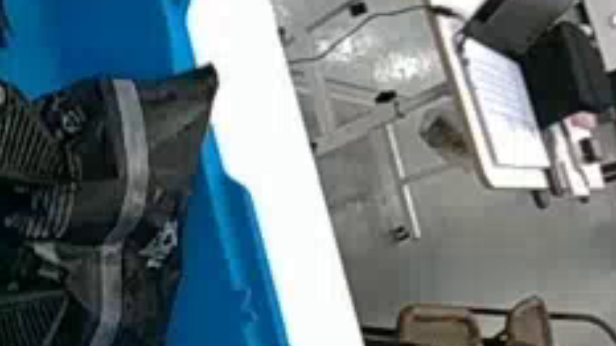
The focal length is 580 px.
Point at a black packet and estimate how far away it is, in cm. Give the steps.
Position in the image: (83, 236)
Endpoints: (2, 202), (181, 235)
Apparent size = √((181 − 2)² + (235 − 202)²) = 182 px
True size ≈ 6.2 cm
Distance = focal length × true size / apparent size = 580 × 6.2 / 182 = 19.8 cm
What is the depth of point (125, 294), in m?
0.196
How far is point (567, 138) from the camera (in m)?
1.420
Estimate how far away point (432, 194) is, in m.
2.644
